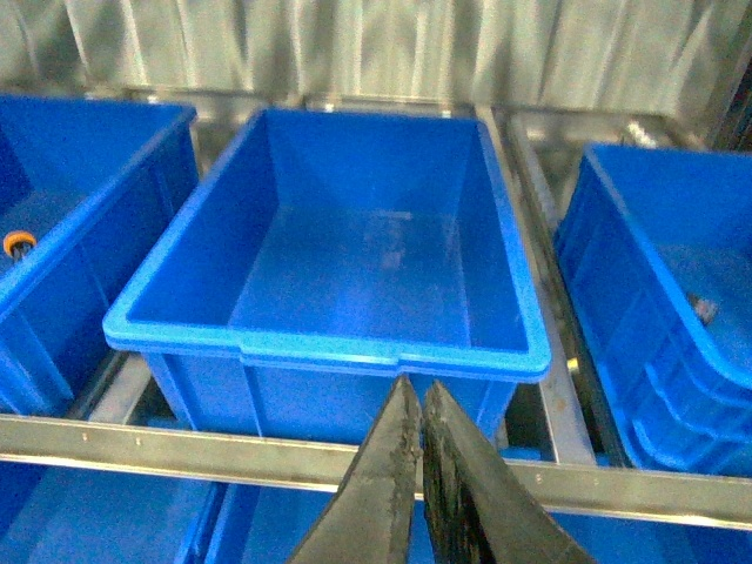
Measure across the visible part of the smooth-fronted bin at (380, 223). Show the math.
Real size ≈ 34.5 cm
Edge pixels: (143, 267), (532, 286)
Apparent size = √((532 - 143)² + (286 - 267)²) = 389 px
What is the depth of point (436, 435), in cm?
8.1
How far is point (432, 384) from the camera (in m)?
0.101
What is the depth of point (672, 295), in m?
0.411
